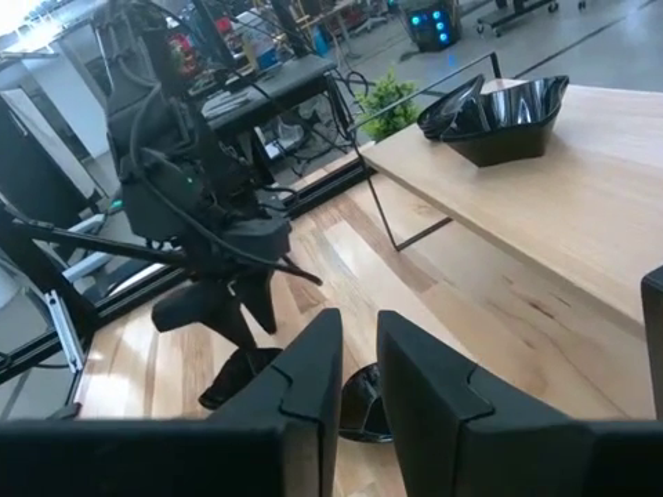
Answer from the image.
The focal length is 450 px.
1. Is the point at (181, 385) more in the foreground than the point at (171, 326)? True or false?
False.
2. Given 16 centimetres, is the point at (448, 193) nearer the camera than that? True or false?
False.
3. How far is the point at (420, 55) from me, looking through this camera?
392.3 centimetres.
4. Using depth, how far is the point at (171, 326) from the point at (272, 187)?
53.0 centimetres.
